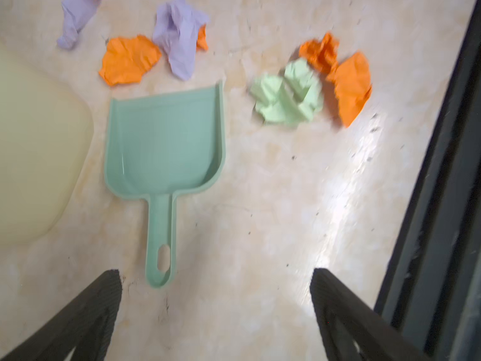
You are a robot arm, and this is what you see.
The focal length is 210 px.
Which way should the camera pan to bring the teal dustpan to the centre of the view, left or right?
left

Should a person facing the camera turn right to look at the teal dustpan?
yes

